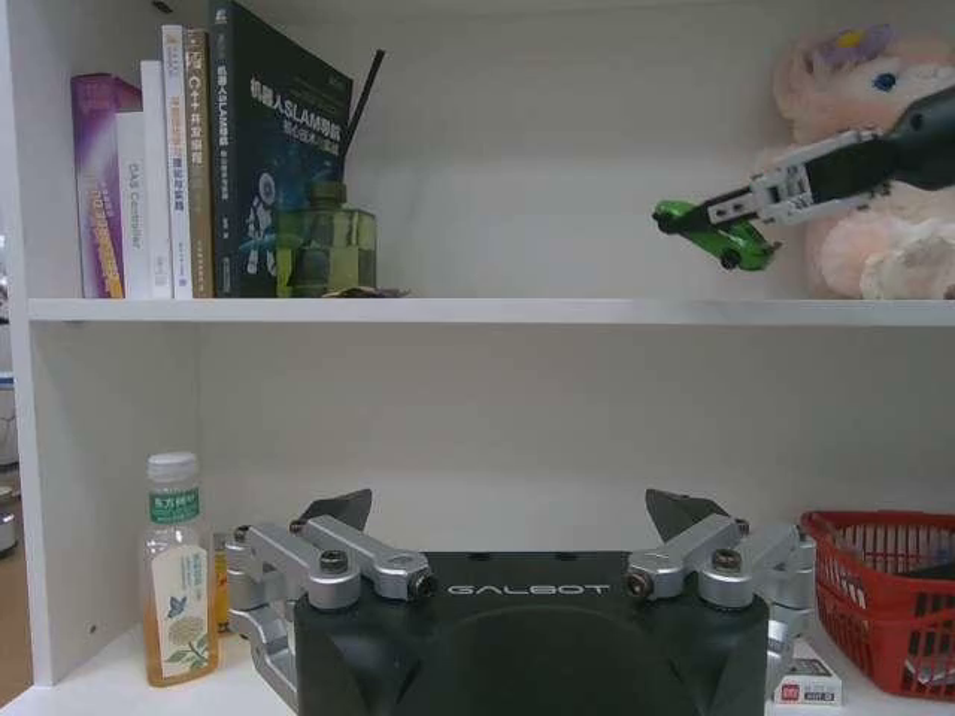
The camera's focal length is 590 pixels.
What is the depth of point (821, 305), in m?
0.419
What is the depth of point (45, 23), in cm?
50.6
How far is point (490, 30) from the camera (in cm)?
65.4
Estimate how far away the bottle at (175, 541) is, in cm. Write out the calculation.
Physical size ≈ 20.9 cm
Edges: (171, 454), (182, 682)
Size in the image = √((182 - 171)² + (682 - 454)²) = 228 px
Depth = focal length · physical size / size in the image = 590 · 20.9 / 228 = 54.1 cm
